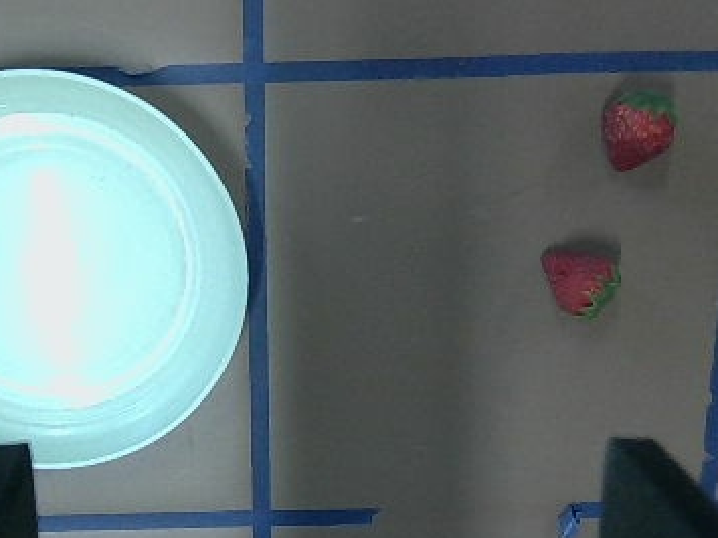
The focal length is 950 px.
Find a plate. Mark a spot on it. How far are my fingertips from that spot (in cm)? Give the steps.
Where the fingertips would meet: at (316, 467), depth ≈ 15.9 cm
Plate: at (41, 249), depth ≈ 46.4 cm
Forward = object depth − fingertip depth = 46.4 − 15.9 = 30.5 cm
Right of the fingertips ≈ -11.3 cm
Down from the fingertips ≈ -3.3 cm
Total distance = √(forward² + right² + down²) = √(30.5² + (-11.3)² + (-3.3)²) = 32.7 cm
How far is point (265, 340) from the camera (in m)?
0.482
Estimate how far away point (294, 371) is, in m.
0.486
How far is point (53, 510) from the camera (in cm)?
50.5
